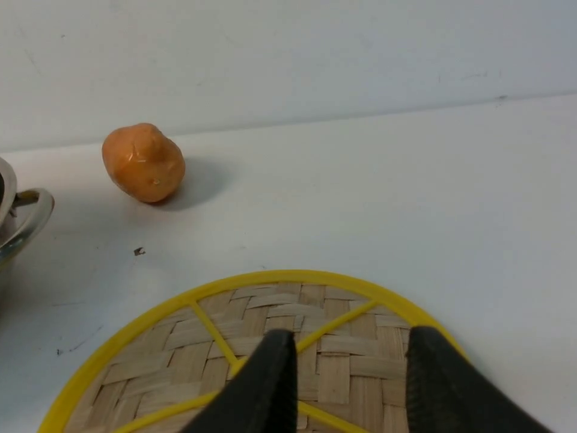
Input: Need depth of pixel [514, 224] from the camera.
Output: 15.2 inches
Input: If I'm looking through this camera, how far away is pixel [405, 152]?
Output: 19.3 inches
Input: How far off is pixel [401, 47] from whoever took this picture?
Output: 20.5 inches
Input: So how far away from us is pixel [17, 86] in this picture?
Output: 22.5 inches
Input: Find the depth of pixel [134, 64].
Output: 21.6 inches
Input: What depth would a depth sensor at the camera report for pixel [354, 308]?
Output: 12.4 inches
